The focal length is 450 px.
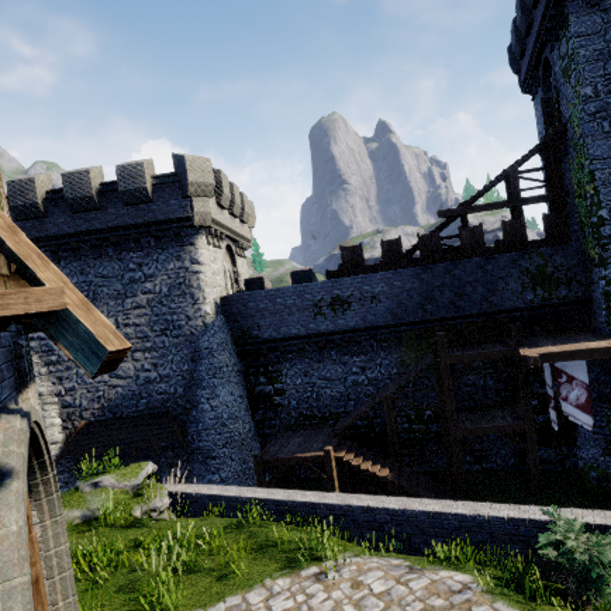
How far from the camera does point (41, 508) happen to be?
624 cm

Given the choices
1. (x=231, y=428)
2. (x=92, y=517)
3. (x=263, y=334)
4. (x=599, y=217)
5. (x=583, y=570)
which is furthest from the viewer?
(x=263, y=334)

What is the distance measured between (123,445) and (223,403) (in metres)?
4.99

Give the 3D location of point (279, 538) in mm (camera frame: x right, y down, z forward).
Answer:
(-498, 4789, 9350)

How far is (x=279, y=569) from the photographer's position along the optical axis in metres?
8.10

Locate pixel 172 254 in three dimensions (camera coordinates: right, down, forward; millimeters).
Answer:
(-6343, -2490, 22582)

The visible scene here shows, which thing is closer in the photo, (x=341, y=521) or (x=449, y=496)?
(x=341, y=521)

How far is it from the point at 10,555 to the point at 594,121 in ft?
70.3

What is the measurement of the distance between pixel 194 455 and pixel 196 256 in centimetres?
961

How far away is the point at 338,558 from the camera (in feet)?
26.8

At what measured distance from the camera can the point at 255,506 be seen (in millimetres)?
11539

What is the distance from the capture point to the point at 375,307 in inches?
862

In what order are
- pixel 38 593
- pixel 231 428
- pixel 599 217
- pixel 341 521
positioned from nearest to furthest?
pixel 38 593
pixel 341 521
pixel 599 217
pixel 231 428

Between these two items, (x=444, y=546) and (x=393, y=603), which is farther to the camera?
(x=444, y=546)

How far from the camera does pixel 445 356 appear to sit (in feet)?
59.6

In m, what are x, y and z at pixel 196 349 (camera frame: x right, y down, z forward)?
(-5.20, 2.16, 22.53)

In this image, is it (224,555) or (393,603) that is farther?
(224,555)

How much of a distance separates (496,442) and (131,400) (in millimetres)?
17921

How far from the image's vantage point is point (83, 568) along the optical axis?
30.9 feet

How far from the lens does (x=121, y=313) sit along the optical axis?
75.1ft

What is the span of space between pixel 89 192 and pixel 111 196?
3.05 ft

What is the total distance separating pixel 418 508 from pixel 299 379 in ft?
47.5

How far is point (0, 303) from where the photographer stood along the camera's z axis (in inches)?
91.9
